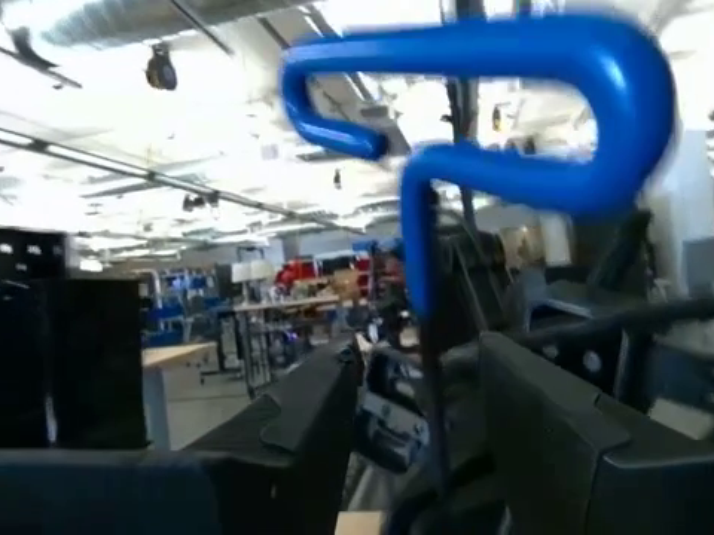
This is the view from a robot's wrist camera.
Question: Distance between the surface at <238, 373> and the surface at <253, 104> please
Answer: Around 2813 millimetres.

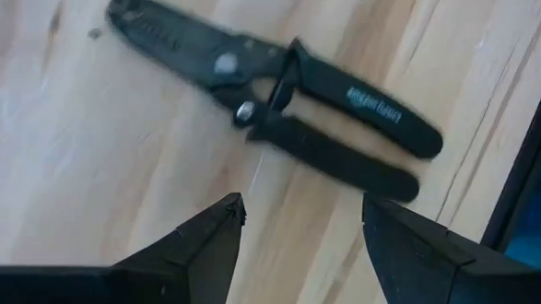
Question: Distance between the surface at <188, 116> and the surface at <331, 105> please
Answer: Around 67 millimetres.

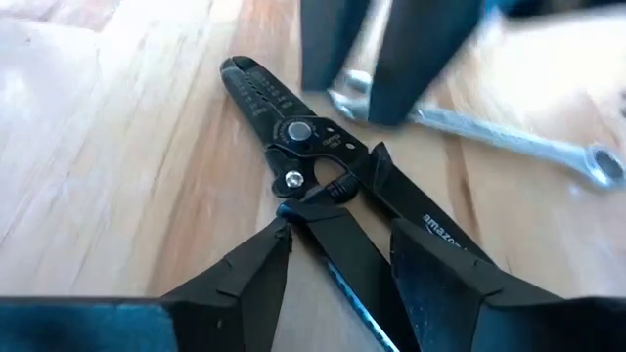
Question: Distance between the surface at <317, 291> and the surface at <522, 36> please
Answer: Around 192 millimetres.

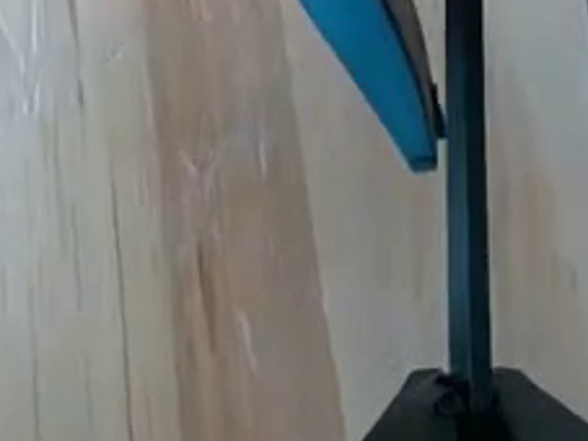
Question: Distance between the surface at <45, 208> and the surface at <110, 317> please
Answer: Around 28 millimetres.

